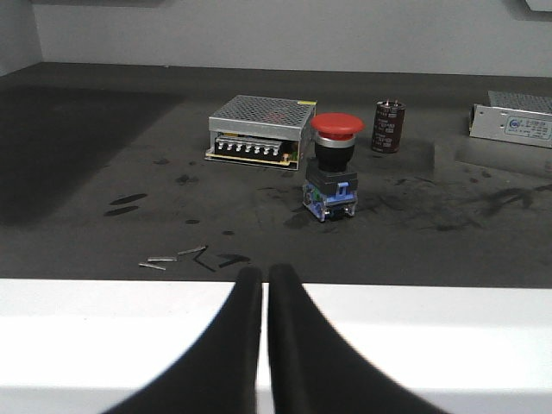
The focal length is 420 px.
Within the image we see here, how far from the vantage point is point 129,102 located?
0.630 metres

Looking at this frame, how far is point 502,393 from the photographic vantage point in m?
0.176

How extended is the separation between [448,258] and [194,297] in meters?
0.175

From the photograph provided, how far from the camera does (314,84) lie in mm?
779

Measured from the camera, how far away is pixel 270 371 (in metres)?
0.098

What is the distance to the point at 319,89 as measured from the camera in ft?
2.461

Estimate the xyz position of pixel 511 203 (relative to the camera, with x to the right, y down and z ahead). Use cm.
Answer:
(21.0, 1.3, 36.6)

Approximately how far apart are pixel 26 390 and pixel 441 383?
0.167 meters

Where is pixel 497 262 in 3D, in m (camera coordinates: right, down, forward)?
(0.154, 0.049, 0.286)

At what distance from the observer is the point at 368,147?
48.3 centimetres

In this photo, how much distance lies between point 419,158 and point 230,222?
241 millimetres

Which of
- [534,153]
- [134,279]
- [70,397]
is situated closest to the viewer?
[70,397]

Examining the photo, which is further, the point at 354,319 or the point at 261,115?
the point at 261,115

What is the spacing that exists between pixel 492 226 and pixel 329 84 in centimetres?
50.6

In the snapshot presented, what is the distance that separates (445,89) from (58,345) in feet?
2.464

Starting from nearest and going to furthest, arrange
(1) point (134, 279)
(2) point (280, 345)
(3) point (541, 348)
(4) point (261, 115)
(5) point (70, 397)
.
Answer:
(2) point (280, 345) → (5) point (70, 397) → (3) point (541, 348) → (1) point (134, 279) → (4) point (261, 115)

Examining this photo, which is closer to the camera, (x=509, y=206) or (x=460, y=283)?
(x=460, y=283)

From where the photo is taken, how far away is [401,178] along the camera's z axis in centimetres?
40.6

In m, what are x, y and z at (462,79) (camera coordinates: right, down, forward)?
(0.388, -0.214, 0.843)

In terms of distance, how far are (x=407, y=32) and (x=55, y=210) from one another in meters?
0.779

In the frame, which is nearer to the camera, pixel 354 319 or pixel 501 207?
pixel 354 319

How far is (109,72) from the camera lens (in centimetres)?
81.3

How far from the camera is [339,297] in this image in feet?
0.710
